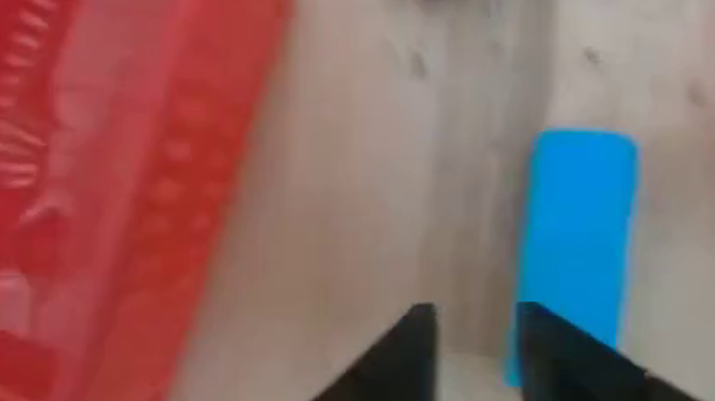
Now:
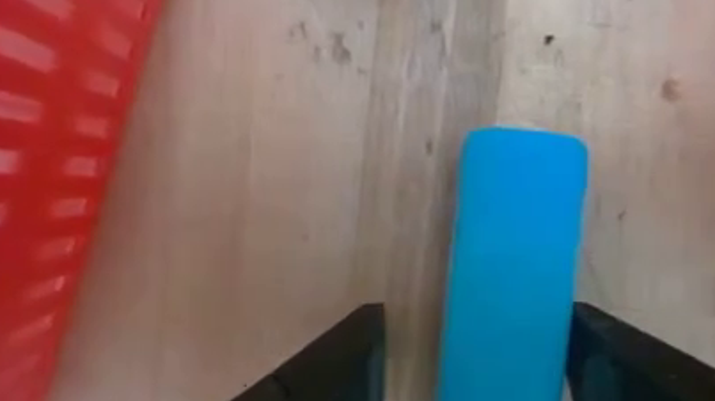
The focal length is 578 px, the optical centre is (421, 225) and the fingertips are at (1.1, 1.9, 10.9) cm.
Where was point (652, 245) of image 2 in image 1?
[683, 226]
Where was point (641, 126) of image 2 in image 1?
[671, 127]
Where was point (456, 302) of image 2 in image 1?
[529, 274]
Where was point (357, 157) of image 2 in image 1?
[432, 157]
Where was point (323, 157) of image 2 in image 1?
[405, 158]
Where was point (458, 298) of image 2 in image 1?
[530, 272]
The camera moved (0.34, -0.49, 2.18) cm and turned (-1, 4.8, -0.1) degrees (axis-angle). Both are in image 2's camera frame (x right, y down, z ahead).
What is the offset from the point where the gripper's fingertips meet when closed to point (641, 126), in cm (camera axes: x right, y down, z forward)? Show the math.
In image 1: (671, 127)
Lens distortion: small
Without the rotation = (671, 127) rotated by (1, -4.8, 0.1) degrees = (616, 120)
Shift in x = 616 - 641 = -25 px
Pixels from centre = 616 - 421 = 195 px
Depth = (focal length * move right - pixels from centre * move ahead) / shift = (578 * 0.34 - 195 * 2.18) / (-25) = (196.52 - 425.1) / (-25) = -228.58 / (-25) = 9.1 cm
Right of the camera = (x - centre x) * depth / focal length = (641 - 421) * 9.1 / 578 = 3.5 cm
Down from the camera = (y - centre y) * depth / focal length = (126 - 225) * 9.1 / 578 = -1.6 cm
Offset = (right, down, depth) - fingertips = (3.5, -1.6, 9.1) - (1.1, 1.9, 10.9) = (2.4, -3.5, -1.8) cm
Between the fingers? no
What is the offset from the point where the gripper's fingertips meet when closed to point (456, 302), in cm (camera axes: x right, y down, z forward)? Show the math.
In image 1: (529, 274)
Lens distortion: small
Without the rotation = (529, 274) rotated by (1, -4.8, 0.1) degrees = (479, 263)
Shift in y = 263 - 302 = -39 px
Pixels from centre = 263 - 225 = 38 px
Depth = (focal length * move down - pixels from centre * move ahead) / shift = (578 * (-0.49) - 38 * 2.18) / (-39) = (-283.22 - 82.84) / (-39) = -366.06 / (-39) = 9.4 cm
Right of the camera = (x - centre x) * depth / focal length = (456 - 421) * 9.4 / 578 = 0.6 cm
Down from the camera = (y - centre y) * depth / focal length = (302 - 225) * 9.4 / 578 = 1.3 cm
Offset = (right, down, depth) - fingertips = (0.6, 1.3, 9.4) - (1.1, 1.9, 10.9) = (-0.5, -0.6, -1.5) cm
Between the fingers? maybe
